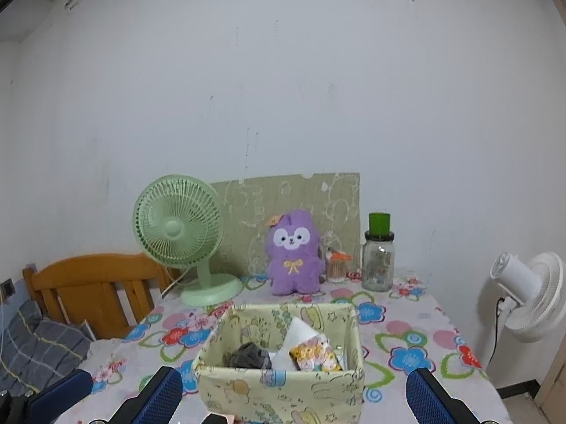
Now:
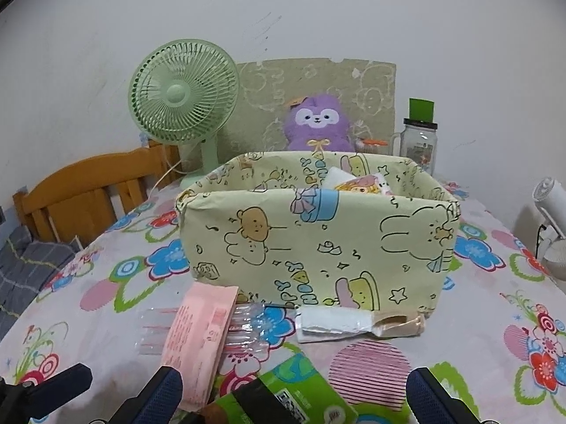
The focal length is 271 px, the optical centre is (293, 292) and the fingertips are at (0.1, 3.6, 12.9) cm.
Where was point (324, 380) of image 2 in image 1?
out of view
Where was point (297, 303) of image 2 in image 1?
[270, 422]
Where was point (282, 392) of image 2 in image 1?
out of view
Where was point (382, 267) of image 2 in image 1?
[317, 405]
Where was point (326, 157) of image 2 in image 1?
[290, 309]
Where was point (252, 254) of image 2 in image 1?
[240, 399]
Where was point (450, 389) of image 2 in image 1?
out of view
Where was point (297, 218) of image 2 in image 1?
[264, 385]
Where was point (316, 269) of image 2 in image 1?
[278, 407]
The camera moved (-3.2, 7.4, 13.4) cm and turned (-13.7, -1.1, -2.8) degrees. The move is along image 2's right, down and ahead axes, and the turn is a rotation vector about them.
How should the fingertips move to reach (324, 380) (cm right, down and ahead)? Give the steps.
Match in image 1: out of view, so can't triangulate
Depth ~ 13.3 cm
Right of the camera ~ 1.5 cm
Down from the camera ~ 4.5 cm
From the fingertips = (right, down, depth) - fingertips = (1.5, 4.5, 13.3) - (0.1, 3.6, 12.9) = (1.4, 0.9, 0.4) cm
Between the fingers? yes
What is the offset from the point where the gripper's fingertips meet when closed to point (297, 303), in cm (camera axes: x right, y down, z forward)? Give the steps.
Match in image 1: (270, 422)
Lens distortion: too large to triangulate
Depth ~ 20.6 cm
Right of the camera = (x - centre x) * depth / focal length = (297 - 293) * 20.6 / 271 = 0.3 cm
Down from the camera = (y - centre y) * depth / focal length = (303 - 292) * 20.6 / 271 = 0.8 cm
From the fingertips = (right, down, depth) - fingertips = (0.3, 0.8, 20.6) - (0.1, 3.6, 12.9) = (0.2, -2.8, 7.7) cm
Between the fingers? no
